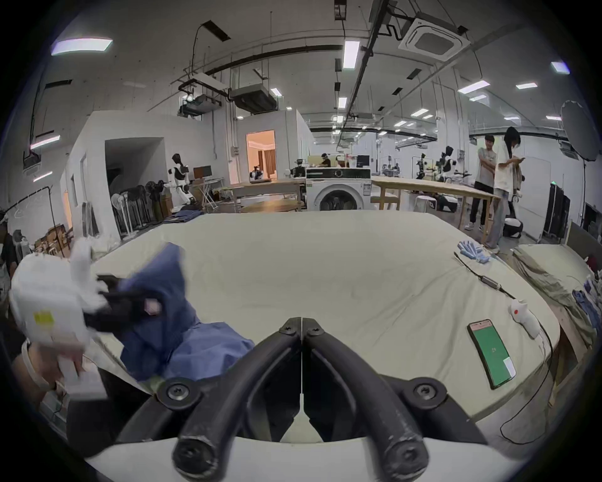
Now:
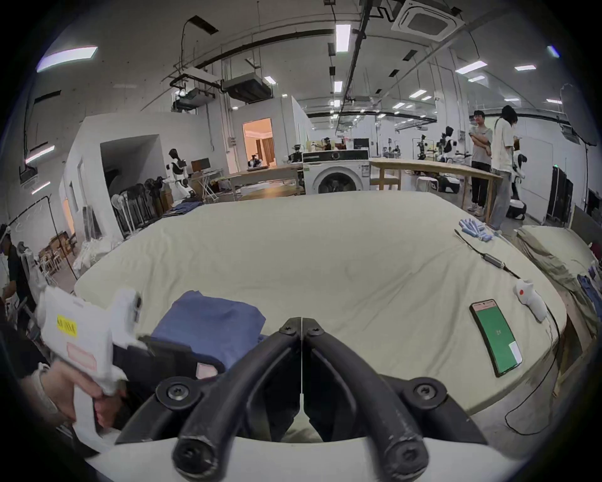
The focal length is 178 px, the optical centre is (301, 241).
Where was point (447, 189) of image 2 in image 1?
[445, 208]
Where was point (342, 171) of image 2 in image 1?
[344, 189]
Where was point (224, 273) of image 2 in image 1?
[230, 288]
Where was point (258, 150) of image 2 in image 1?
[259, 161]
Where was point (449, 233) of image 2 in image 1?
[448, 255]
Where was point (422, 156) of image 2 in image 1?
[421, 175]
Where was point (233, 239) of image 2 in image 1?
[237, 253]
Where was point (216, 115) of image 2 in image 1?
[221, 123]
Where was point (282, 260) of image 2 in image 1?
[289, 278]
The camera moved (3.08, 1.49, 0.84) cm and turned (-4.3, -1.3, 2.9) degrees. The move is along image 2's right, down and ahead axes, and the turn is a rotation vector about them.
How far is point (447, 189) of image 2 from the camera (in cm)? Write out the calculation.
In image 1: (445, 208)
Lens distortion: too large to triangulate
Estimated depth ~ 302.0 cm
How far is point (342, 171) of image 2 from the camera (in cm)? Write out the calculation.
In image 1: (344, 189)
Lens distortion: small
With the camera's turn undone = (344, 189) rotated by (4.3, 1.3, -2.9) degrees = (346, 171)
Parallax in x = 346 - 342 = 4 px, too small to triangulate
Estimated depth ~ 145.0 cm
